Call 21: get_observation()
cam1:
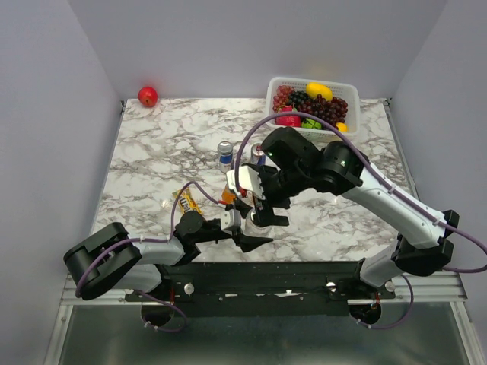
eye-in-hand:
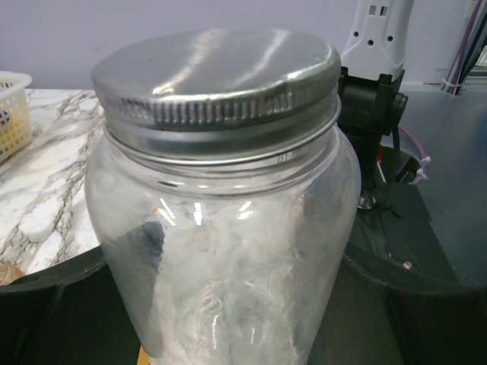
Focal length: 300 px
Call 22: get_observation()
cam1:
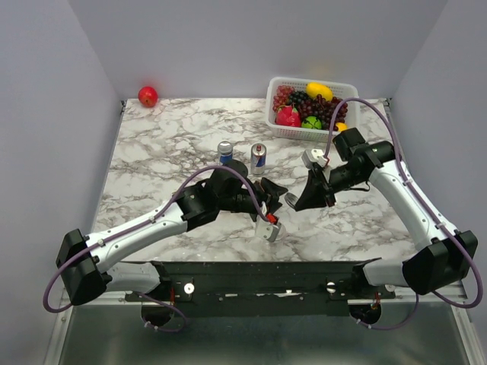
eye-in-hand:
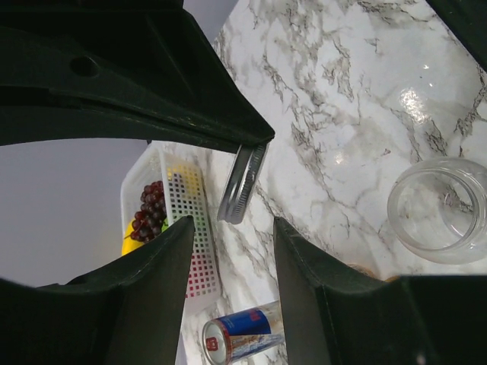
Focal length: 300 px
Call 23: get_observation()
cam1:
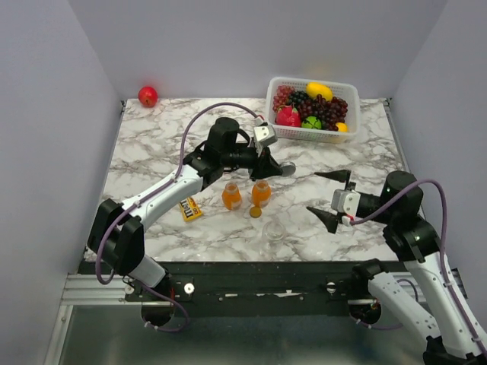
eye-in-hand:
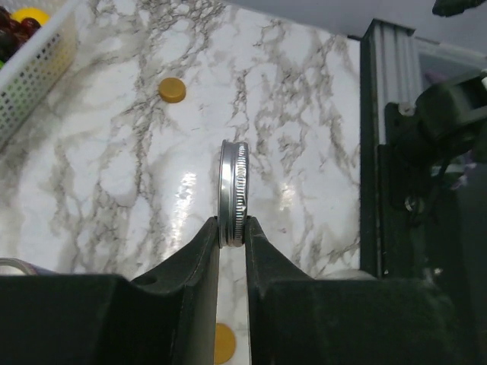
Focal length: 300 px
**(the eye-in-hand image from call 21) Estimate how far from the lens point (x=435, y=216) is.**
36.7 cm.

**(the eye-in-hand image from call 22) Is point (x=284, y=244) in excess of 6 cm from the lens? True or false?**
true

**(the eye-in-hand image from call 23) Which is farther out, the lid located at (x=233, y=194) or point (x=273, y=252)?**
The more distant is the lid located at (x=233, y=194).

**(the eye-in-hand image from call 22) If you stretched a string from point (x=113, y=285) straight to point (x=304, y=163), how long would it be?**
Straight line: 37.8 cm.

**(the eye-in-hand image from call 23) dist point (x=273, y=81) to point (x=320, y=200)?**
About 21.8 cm, straight-line.

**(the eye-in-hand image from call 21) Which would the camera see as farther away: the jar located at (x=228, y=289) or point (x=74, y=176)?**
That would be point (x=74, y=176).

